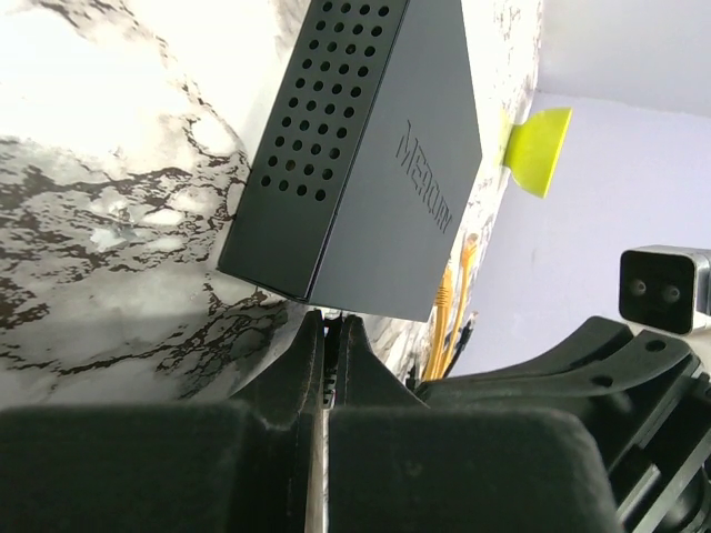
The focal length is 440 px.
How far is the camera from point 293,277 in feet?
0.315

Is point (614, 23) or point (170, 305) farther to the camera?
point (614, 23)

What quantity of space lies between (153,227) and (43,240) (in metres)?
0.020

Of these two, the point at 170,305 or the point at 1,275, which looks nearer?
the point at 1,275

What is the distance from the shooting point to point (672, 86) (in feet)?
1.788

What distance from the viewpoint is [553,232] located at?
0.668 metres

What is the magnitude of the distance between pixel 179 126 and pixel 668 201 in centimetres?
72.0

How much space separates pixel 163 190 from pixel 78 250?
0.019 meters

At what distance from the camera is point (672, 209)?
61.4cm

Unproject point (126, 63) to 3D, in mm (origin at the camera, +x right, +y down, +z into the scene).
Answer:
(-37, -33, 69)

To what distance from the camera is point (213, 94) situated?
0.286ft

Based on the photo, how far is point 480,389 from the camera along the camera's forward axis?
0.172m

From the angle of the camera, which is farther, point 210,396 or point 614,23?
point 614,23

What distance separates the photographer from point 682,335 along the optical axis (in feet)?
0.709

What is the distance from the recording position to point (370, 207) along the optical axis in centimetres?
11.2

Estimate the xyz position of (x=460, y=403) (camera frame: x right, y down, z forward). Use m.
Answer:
(0.039, 0.050, 0.165)

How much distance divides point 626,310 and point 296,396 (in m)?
0.231

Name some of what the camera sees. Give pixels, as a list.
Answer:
- ribbed boot (328, 381)
